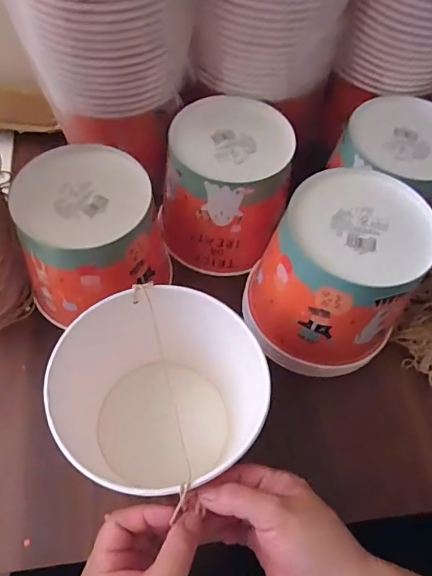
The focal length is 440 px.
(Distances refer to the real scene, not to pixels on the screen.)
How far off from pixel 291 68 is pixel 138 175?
18.8cm

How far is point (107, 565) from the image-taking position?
0.266m

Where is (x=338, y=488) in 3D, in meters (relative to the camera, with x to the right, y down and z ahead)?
(0.122, 0.200, 0.427)

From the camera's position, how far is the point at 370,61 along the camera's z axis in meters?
0.511

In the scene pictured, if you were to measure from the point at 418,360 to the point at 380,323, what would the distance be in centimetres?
11.7

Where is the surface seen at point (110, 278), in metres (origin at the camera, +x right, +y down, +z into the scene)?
(-0.102, -0.008, 0.422)

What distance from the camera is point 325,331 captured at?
0.411m

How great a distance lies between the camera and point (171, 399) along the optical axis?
0.442 m

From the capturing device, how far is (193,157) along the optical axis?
464 millimetres

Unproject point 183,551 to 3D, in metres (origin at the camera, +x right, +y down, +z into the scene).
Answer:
(-0.021, 0.168, 0.268)

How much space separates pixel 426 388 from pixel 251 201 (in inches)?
10.91

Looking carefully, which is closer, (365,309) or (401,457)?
(365,309)

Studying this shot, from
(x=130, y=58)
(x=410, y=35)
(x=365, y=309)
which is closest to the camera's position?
(x=365, y=309)

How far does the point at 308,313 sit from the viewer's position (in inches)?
15.76

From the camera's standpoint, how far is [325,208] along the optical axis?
0.404m

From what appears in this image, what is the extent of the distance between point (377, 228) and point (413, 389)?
0.196 m

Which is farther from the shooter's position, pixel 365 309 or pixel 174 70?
pixel 174 70

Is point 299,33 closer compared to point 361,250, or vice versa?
point 361,250

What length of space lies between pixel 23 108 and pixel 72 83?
0.698 ft

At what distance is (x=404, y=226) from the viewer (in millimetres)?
394

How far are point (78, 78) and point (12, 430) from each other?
0.350 m

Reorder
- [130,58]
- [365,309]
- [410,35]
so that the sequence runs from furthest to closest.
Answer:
1. [410,35]
2. [130,58]
3. [365,309]

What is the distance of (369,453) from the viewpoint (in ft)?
1.454
